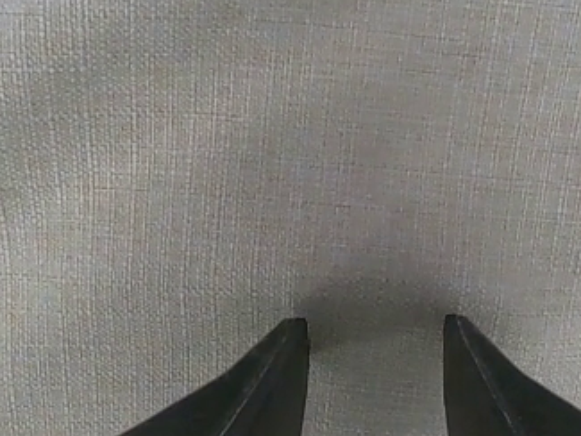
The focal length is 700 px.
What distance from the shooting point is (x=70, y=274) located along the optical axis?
0.151m

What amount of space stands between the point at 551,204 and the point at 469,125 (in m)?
0.025

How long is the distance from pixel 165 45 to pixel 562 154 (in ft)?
0.269

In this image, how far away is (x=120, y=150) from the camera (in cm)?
14.5

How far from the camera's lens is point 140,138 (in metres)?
0.144

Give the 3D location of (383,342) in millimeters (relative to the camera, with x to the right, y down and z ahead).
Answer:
(20, 27, 152)

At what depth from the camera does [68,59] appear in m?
0.141

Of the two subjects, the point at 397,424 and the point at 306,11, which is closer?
the point at 306,11

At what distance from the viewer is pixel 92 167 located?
146mm

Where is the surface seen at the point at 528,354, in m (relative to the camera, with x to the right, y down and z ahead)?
(0.053, 0.031, 0.152)

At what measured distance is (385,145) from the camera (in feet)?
0.466

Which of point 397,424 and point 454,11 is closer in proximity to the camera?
point 454,11

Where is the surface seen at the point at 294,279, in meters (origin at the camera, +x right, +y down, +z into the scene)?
(0.001, 0.013, 0.150)

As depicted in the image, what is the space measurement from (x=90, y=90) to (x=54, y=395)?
0.219 ft

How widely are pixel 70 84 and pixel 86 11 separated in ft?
0.047

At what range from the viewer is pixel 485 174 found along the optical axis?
142mm

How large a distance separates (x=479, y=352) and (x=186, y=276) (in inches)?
2.56

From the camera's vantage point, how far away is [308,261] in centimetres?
14.9

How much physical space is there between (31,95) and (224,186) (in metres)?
0.040

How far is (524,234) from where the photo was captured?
0.476 ft
